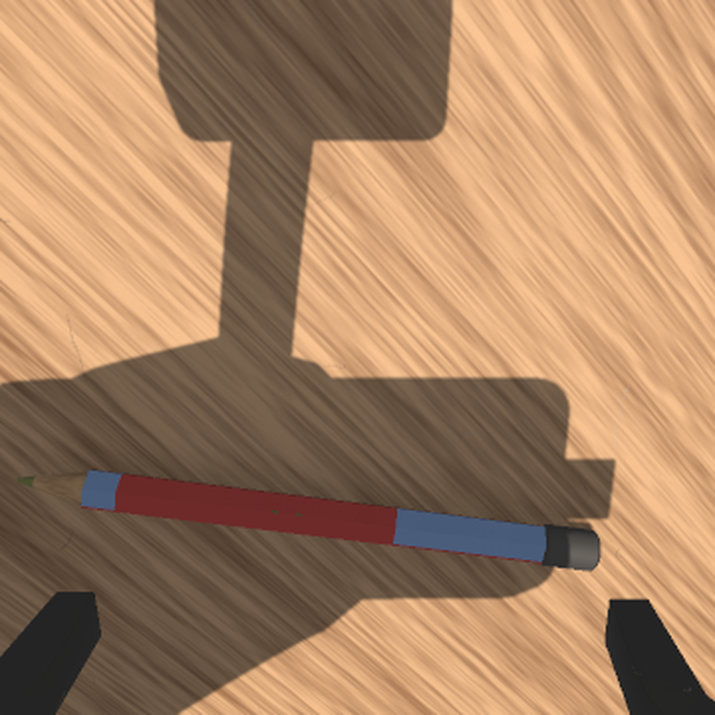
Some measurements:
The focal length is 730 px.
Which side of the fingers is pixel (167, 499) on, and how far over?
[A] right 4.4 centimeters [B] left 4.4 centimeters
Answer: [B] left 4.4 centimeters
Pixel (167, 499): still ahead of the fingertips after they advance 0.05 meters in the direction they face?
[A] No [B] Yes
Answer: [A] No
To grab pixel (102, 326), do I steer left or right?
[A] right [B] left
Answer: [B] left
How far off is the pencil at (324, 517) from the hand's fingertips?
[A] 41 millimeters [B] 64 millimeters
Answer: [A] 41 millimeters
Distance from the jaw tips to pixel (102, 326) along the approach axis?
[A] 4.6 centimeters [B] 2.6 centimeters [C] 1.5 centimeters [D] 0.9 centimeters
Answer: [A] 4.6 centimeters
